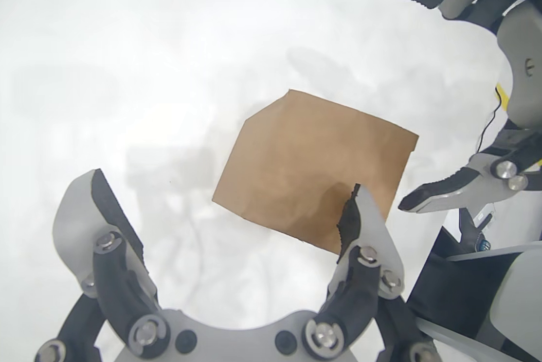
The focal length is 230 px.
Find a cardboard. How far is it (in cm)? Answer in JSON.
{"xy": [298, 158], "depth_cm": 12.8}
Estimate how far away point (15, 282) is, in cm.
16.0
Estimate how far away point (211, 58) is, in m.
0.203
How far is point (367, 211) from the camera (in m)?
0.101
